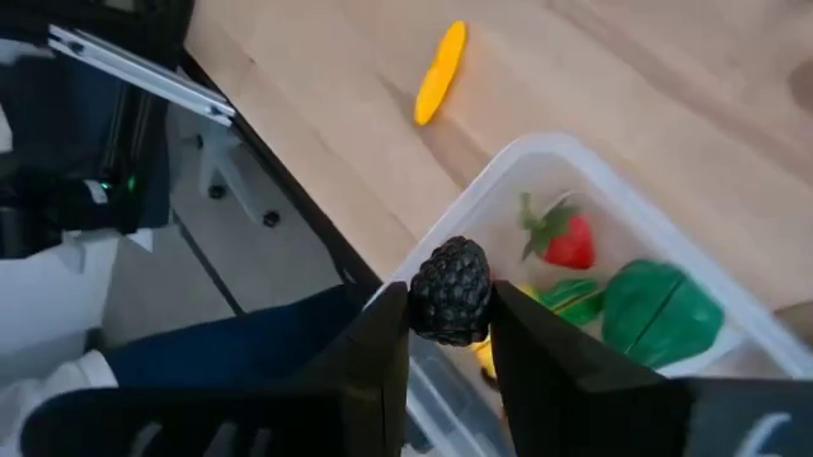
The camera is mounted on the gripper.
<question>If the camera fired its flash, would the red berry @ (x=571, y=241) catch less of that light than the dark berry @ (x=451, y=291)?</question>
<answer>yes</answer>
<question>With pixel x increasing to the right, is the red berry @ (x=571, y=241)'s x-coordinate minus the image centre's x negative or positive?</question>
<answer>positive</answer>
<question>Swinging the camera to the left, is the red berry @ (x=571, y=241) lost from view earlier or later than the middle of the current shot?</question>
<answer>earlier</answer>
